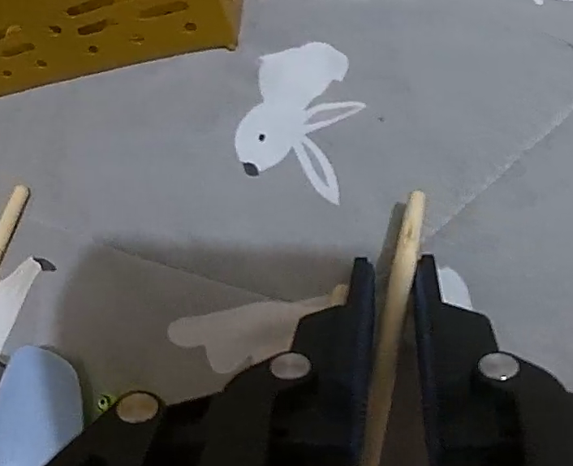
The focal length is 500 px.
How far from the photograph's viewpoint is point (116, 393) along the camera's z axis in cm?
13.2

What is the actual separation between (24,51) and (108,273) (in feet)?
0.366

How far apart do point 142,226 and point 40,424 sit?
70 millimetres

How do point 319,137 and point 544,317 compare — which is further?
point 319,137

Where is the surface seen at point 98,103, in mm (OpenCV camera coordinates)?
(-77, -48, 187)

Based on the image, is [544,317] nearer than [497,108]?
Yes

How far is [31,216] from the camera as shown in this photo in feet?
0.554

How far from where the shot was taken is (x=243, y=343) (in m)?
0.131

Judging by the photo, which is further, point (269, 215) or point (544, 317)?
point (269, 215)

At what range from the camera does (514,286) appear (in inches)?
4.68

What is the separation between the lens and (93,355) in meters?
0.139

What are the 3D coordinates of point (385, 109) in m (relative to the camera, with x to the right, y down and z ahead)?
(0.031, -0.039, 0.153)

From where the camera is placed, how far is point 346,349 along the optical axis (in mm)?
87

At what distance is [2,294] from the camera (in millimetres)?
157

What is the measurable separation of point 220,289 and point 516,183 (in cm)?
8.9

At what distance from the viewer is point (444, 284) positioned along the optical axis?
12.5 centimetres
